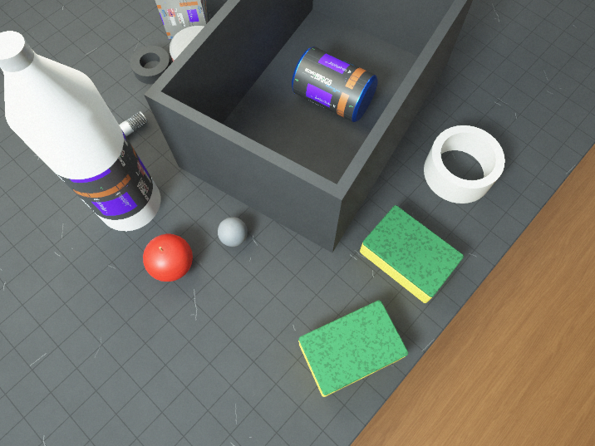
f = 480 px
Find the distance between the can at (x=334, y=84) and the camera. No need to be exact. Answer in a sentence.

It's roughly 680 mm from the lens.

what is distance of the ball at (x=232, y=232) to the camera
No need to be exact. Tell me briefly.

Depth: 630 mm.

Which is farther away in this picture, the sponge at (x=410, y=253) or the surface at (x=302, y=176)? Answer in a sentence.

The sponge at (x=410, y=253) is further.

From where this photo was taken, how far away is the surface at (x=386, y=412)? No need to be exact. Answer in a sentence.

It's roughly 1281 mm from the lens.

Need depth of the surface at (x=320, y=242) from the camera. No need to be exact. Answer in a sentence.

Its depth is about 648 mm.

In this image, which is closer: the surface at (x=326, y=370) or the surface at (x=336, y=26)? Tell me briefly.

The surface at (x=326, y=370), it seems.

